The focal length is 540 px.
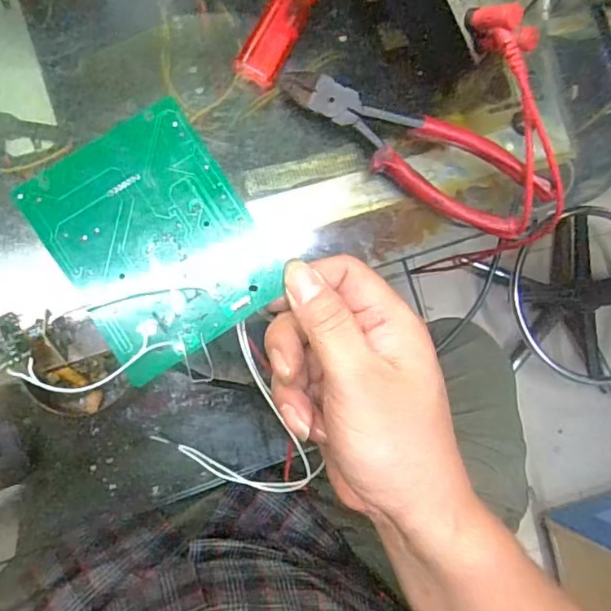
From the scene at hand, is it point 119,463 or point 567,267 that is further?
point 567,267

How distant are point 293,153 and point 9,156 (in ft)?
0.526

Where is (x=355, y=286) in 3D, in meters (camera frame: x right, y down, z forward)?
(0.025, -0.009, 0.269)

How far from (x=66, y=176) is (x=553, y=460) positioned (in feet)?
4.129

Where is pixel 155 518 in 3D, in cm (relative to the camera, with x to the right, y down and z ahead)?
(-12.7, 18.0, 45.9)

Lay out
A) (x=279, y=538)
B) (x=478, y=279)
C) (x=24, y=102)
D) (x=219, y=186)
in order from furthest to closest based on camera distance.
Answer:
(x=478, y=279)
(x=279, y=538)
(x=24, y=102)
(x=219, y=186)

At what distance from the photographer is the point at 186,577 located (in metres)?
0.368

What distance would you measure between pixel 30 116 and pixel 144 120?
8.9 cm

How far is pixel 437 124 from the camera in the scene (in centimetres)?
30.3

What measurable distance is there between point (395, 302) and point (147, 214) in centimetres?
12.9

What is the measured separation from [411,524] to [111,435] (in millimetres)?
240

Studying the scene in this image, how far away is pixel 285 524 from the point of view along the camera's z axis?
0.479 m

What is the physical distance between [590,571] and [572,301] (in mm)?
543

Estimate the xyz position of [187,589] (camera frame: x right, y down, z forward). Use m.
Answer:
(-0.077, 0.185, 0.354)

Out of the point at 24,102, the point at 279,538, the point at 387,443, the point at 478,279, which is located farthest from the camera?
the point at 478,279

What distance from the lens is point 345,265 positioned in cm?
27.4

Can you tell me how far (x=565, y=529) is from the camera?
1.124 metres

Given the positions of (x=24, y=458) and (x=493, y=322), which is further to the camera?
(x=493, y=322)

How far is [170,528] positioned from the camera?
18.06 inches

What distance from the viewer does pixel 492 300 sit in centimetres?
118.9

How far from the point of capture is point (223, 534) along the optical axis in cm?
47.1

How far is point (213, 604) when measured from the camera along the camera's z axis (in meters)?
0.342

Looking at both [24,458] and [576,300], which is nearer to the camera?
[24,458]
